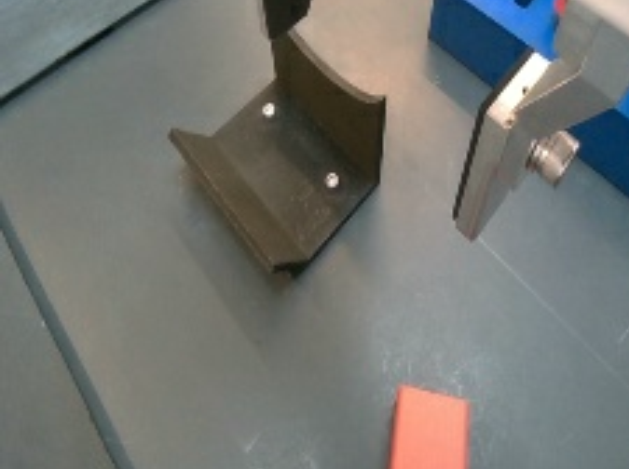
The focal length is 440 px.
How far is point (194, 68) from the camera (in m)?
0.399
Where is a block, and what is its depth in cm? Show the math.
Position in the image: (431, 431)
Edges: (392, 463), (467, 466)
Apparent span = √((467 − 392)² + (466 − 463)²) = 75 px
Actual span ≈ 4.1 cm
Distance from the camera = focal length × actual span ÷ apparent span = 440 × 4.1 ÷ 75 = 24.1 cm
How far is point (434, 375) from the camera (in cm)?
28.3
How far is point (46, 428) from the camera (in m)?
0.244
